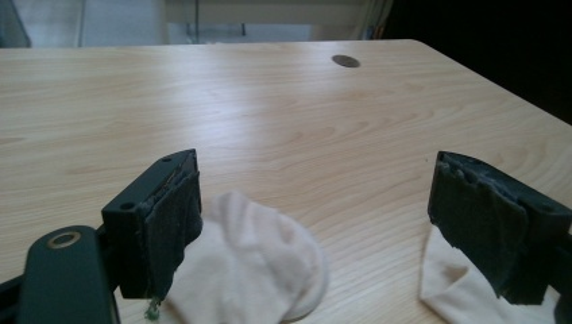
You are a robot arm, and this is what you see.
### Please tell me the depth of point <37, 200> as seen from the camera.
About 209 mm.

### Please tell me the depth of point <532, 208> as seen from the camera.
About 62 mm.

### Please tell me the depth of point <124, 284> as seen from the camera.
About 66 mm.

